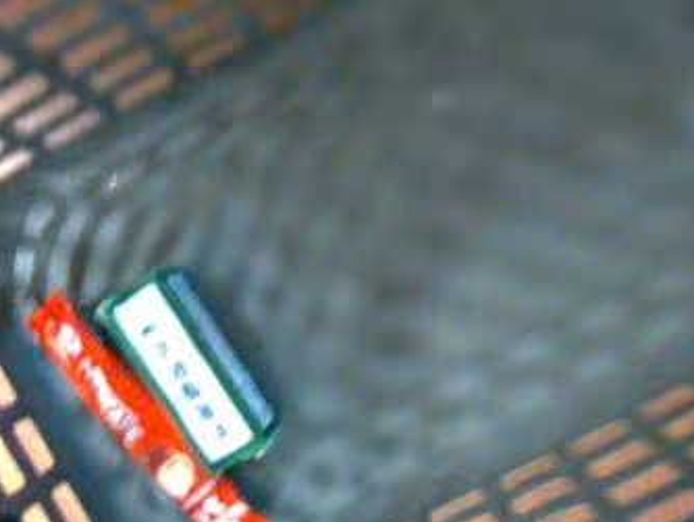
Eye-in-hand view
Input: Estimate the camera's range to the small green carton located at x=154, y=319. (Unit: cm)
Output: Looks like 30 cm.
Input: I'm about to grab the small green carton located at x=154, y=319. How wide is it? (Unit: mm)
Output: The small green carton located at x=154, y=319: about 38 mm.
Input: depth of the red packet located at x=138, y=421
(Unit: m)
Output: Close to 0.32 m.
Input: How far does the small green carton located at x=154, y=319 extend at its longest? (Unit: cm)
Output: It's 9 cm long.
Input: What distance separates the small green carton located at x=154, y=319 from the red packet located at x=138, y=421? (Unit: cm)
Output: 6 cm or so.
